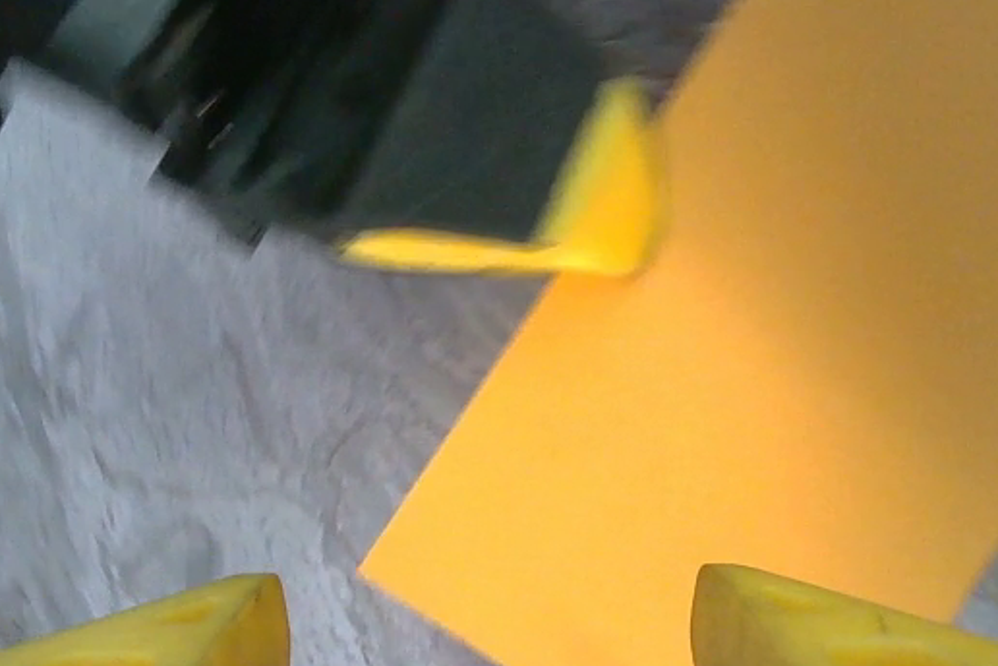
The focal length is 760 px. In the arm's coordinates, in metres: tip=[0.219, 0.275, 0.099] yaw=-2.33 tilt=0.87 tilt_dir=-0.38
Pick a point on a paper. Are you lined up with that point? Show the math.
Paper: at (834, 392)
Going straight down, the gripper lands at: (629, 598)
Gap right in the image ≈ 0.045 m
Gap up in the image ≈ 0.038 m
Image right, in the arm's axes = (cos(yaw), sin(yaw)) = (cos(-2.33), sin(-2.33)) = (-0.688, -0.725)
Image up, in the arm's axes = (-sin(yaw), cos(yaw)) = (0.725, -0.688)
Move = gap right × image right + gap up × image up = 0.045 × (-0.688, -0.725) + 0.038 × (0.725, -0.688) = (-0.003, -0.059) m
Target = tip + move = (0.219, 0.275) + (-0.003, -0.059) = (0.216, 0.216) m
Length of the move = √((-0.003)² + (-0.059)²) = 0.059 m
Lined up (within 0.02 m)? 0.059 ≥ 0.02, so no
